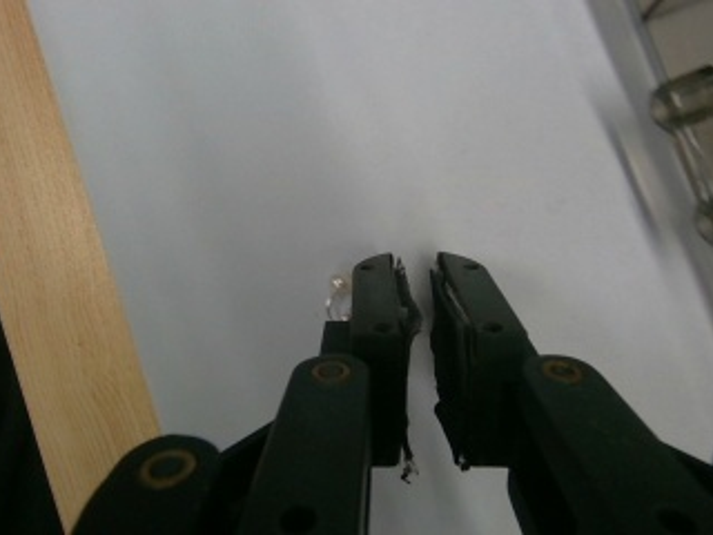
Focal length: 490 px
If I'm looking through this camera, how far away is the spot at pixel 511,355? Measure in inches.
2.8 in

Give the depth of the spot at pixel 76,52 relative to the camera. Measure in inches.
5.1 in

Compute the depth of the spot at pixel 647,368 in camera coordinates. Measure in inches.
4.3 in

